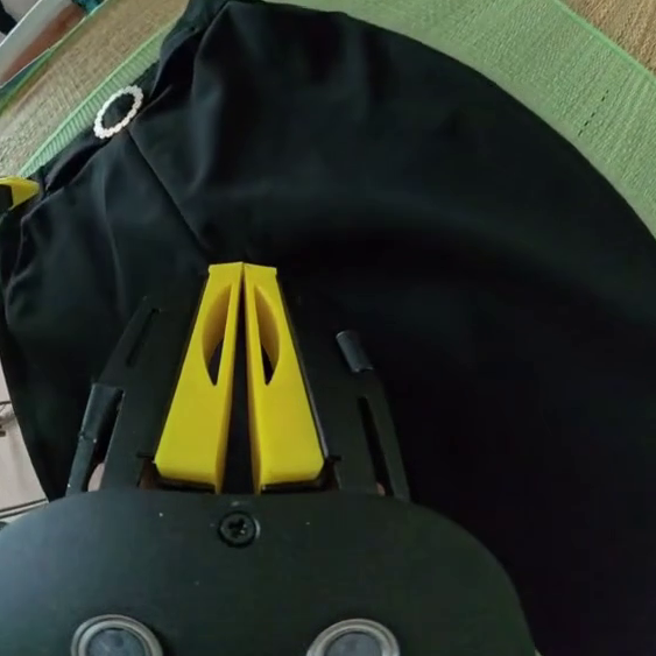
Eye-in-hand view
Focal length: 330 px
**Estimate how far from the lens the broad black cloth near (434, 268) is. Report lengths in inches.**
Approx. 8.4 in.

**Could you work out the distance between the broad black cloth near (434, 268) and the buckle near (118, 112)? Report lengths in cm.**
Approx. 37.6 cm.

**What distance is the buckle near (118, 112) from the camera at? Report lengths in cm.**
Approx. 27.1 cm.

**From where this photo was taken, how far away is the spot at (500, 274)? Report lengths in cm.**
Approx. 21.0 cm.

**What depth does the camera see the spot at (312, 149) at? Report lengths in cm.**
Approx. 23.7 cm.

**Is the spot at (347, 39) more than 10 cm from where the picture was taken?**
Yes.

